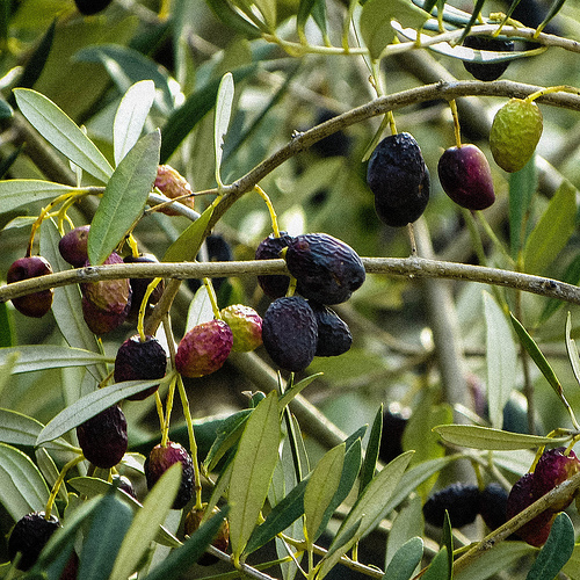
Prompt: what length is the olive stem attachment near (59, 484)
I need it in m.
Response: 0.018

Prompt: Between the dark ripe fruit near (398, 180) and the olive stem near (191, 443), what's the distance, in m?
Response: 0.085

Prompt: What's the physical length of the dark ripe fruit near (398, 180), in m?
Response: 0.024

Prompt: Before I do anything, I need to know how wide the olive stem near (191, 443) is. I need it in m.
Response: 0.002

